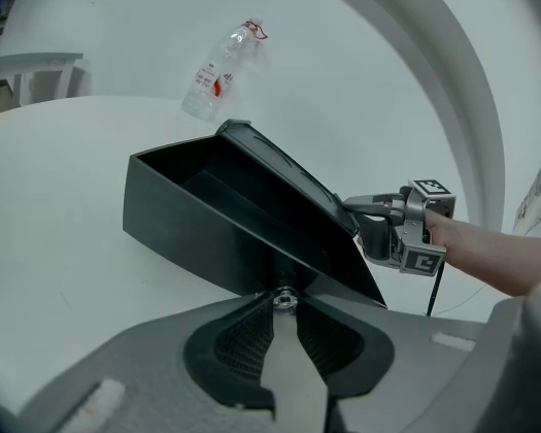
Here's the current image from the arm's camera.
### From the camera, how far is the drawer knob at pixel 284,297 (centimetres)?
10.1cm

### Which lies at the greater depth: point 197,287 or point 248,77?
point 248,77

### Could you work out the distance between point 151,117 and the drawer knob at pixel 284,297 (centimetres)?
37.5cm

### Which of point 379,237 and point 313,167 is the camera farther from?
point 313,167

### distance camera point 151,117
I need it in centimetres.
23.6cm

